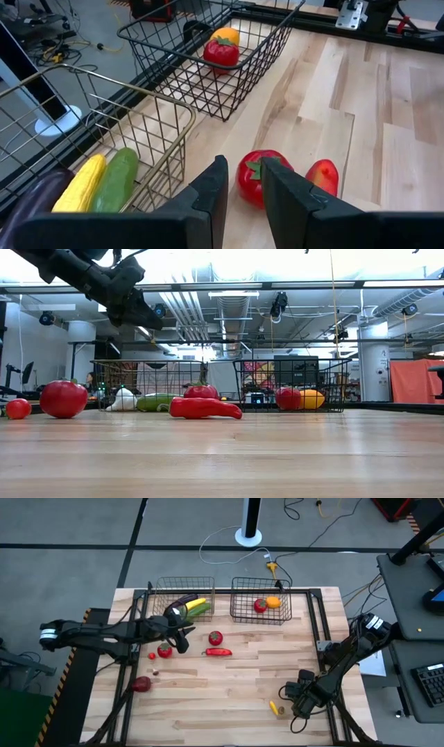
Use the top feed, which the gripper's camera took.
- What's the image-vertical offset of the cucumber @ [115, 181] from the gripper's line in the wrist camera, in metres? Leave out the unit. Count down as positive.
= 0.094
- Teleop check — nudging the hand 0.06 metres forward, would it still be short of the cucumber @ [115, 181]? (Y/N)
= Y.
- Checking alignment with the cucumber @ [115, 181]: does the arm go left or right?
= left
